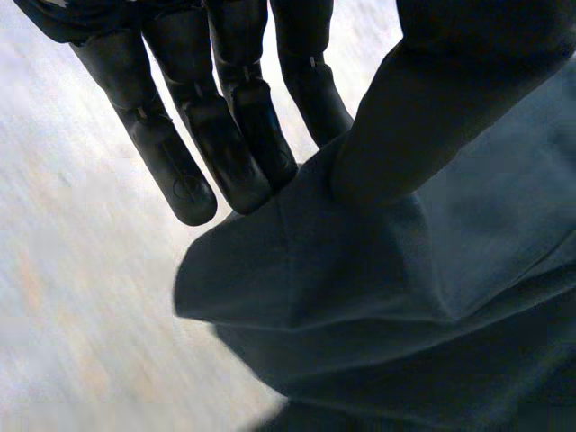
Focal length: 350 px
**Question:** Checking: how far is the surface at (30,278) from the surface at (78,143), in m?
**Answer:** 0.234 m

**Question:** Which of the surface at (26,239) and the surface at (78,143) is at the front, depth-wise?
**Answer:** the surface at (26,239)

**Question:** Say the depth of the surface at (106,222). In m, please.
**Answer:** 0.542 m

**Question:** More than 0.3 m between the camera and the surface at (1,213)?
**Answer:** yes

**Question:** Can you tell if the surface at (163,343) is more than 0.2 m away from the camera?
**Answer:** yes

**Question:** Find the distance between the surface at (3,206) and the camera. In m, please.
**Answer:** 0.518 m

**Question:** Find the distance between the surface at (30,278) and the camera. In m, please.
**Answer:** 0.484 m

**Question:** Estimate the real-world distance between the surface at (1,213) and the surface at (163,343). In m, please.
**Answer:** 0.307 m

